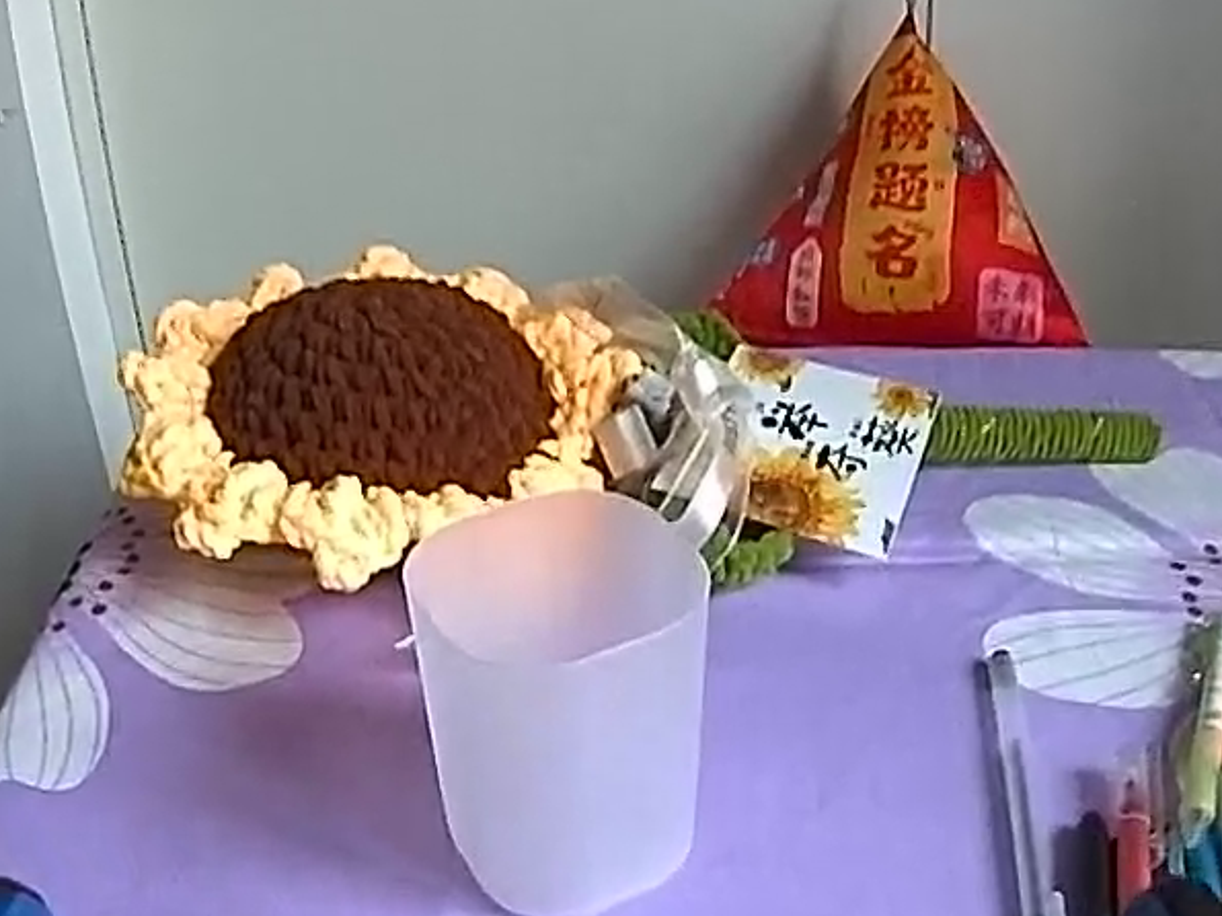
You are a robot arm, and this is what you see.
After a quarter turn counterclockwise, is the crocheted sunflower below or above the frosted plastic cup? Below
If you swept your gaze across the photo from one side edge to the other, which edge, right or left, should you start from to reach the crocheted sunflower as late as possible? Right
Suppose I rotate this shot 90° clockwise to make it portrait. Will the frosted plastic cup sit higher or lower in the frame than the card at (841, 444)? Higher
If the picture loses rows of pixels from its bottom, does the frosted plastic cup outlast the card at (841, 444)? No
